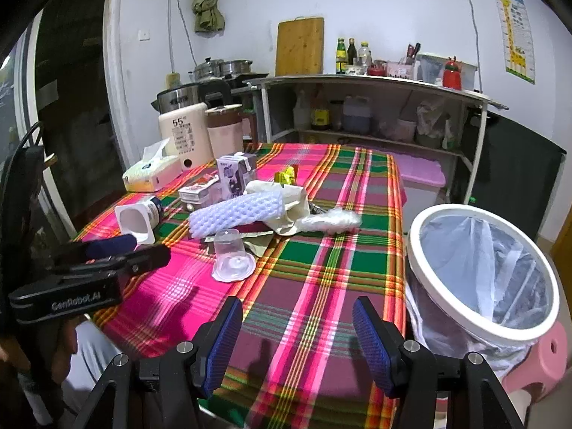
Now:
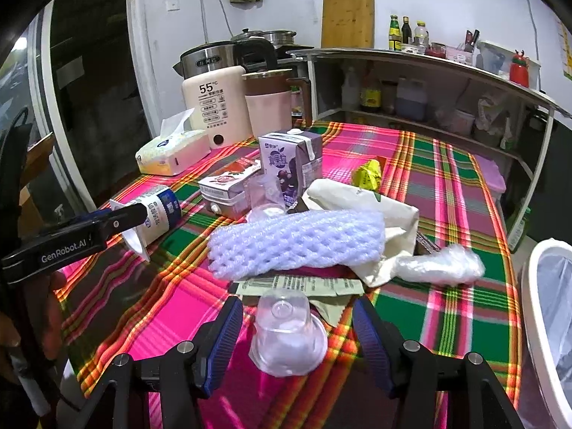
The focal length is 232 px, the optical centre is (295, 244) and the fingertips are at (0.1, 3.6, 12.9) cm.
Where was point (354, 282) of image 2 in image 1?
[269, 231]
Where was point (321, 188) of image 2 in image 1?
[253, 186]
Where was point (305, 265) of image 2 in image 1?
[240, 223]
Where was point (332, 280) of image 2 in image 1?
[258, 232]
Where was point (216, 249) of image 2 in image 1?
[193, 221]
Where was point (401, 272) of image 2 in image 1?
[299, 226]
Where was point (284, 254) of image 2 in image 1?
[229, 218]
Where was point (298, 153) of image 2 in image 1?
[240, 166]
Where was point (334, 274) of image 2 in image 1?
[260, 231]
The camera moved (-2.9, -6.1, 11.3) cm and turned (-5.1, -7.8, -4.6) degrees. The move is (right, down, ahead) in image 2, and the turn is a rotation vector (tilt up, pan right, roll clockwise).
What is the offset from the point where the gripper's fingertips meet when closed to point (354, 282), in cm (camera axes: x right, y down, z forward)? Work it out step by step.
Same point in image 1: (269, 231)
Lens distortion: small
Corrected for the turn = (269, 231) rotated by (5.1, 7.8, 4.6) degrees = (303, 209)
Shift in y = 209 - 282 = -73 px
Pixels from centre = 209 - 244 = -35 px
Depth = (focal length * move down - pixels from centre * move ahead) / shift = (232 * (-6.1) - (-35) * 11.3) / (-73) = (-1415.2 - (-395.5)) / (-73) = -1019.7 / (-73) = 14.0 cm
Right of the camera ≈ 3.7 cm
Down from the camera ≈ 2.4 cm
Offset = (right, down, depth) - fingertips = (3.7, 2.4, 14.0) - (0.1, 3.6, 12.9) = (3.6, -1.2, 1.1) cm
Would the fingertips close on that exact spot? maybe
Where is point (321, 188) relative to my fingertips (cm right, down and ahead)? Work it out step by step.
Same point in image 1: (253, 186)
Lens distortion: too large to triangulate
Depth ≈ 17.1 cm
Right of the camera = (x - centre x) * depth / focal length = (321 - 295) * 17.1 / 232 = 1.9 cm
Down from the camera = (y - centre y) * depth / focal length = (188 - 244) * 17.1 / 232 = -4.1 cm
Offset = (right, down, depth) - fingertips = (1.9, -4.1, 17.1) - (0.1, 3.6, 12.9) = (1.8, -7.7, 4.2) cm
Would the fingertips close on that exact spot? no
